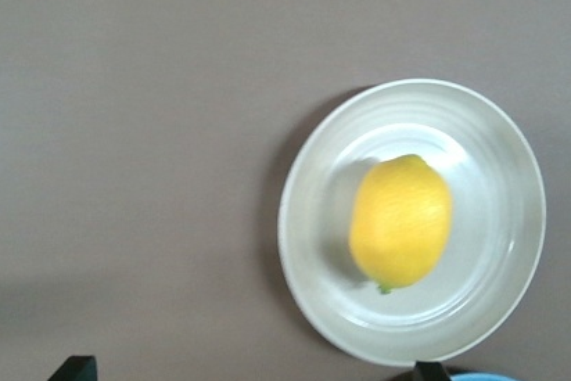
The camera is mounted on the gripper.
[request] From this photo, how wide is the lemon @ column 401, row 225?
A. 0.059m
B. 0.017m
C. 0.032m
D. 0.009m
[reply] A
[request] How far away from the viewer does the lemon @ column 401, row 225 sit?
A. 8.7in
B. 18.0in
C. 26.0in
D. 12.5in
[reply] D
